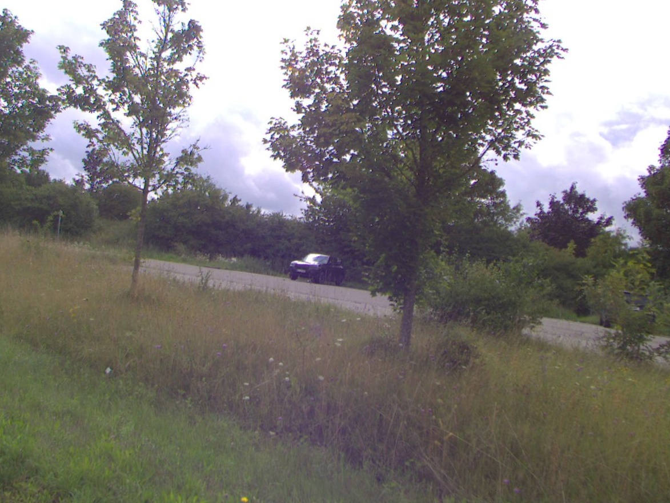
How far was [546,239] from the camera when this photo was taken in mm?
44103

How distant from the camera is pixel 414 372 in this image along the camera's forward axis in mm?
7716

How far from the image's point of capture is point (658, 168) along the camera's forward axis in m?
34.4

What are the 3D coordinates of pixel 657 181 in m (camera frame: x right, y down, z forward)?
(18.32, -3.85, 33.85)

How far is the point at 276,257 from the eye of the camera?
38.9m

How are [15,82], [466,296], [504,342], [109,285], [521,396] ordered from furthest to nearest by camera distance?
[15,82], [466,296], [504,342], [109,285], [521,396]

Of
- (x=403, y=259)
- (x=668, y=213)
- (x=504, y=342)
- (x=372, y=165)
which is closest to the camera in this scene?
(x=372, y=165)

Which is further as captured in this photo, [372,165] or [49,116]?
[49,116]

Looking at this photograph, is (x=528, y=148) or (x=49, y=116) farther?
(x=49, y=116)

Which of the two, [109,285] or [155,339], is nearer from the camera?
[155,339]

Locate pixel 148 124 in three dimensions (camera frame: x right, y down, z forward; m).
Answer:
(-4.28, -2.80, 12.62)

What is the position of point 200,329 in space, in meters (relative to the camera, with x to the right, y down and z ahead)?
(-2.16, 1.19, 8.83)

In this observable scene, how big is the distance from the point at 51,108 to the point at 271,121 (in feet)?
37.6

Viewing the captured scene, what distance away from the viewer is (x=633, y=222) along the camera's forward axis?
1402 inches

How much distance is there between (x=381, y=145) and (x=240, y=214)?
32244mm

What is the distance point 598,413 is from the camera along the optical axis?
700 cm

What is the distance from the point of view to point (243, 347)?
7.88 m

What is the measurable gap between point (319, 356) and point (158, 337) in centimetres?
222

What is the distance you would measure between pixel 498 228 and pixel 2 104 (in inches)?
1171

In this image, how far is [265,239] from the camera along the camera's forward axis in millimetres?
39865

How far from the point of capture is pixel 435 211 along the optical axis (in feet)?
26.5

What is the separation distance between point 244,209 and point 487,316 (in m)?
32.0

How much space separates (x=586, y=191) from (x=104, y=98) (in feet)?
131
